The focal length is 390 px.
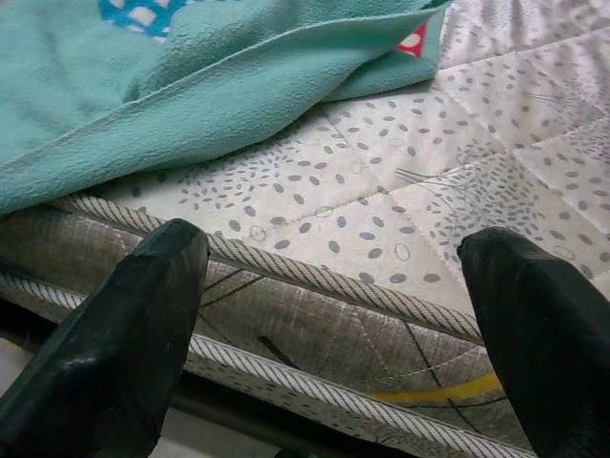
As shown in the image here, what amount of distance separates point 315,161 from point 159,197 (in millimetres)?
99

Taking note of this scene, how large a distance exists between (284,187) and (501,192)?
0.14 m

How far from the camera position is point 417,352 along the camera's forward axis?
0.19 m

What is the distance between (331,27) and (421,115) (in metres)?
0.09

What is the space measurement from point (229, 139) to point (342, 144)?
0.248ft

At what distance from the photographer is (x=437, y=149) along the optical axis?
0.27 metres

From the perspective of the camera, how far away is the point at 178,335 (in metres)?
0.08

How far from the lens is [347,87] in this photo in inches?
11.15

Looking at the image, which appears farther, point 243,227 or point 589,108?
point 589,108

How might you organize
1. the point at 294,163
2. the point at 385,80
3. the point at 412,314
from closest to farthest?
1. the point at 412,314
2. the point at 294,163
3. the point at 385,80

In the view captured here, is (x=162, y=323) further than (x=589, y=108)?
No

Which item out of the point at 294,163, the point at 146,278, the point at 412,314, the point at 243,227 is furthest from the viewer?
the point at 294,163

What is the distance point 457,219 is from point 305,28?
6.03 inches

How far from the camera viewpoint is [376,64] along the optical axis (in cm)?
29.1

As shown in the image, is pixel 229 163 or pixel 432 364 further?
pixel 229 163

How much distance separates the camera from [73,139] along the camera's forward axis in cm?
22.7

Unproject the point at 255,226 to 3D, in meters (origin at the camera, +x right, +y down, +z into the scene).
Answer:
(-0.029, 0.002, 0.219)

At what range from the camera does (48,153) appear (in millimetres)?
223

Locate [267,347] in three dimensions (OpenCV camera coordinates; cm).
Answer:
(-2.3, 7.2, 22.3)

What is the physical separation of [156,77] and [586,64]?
36.0 cm

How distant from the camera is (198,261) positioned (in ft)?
0.31

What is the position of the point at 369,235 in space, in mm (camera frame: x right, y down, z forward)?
(35, 6, 220)

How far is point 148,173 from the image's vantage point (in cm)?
23.8
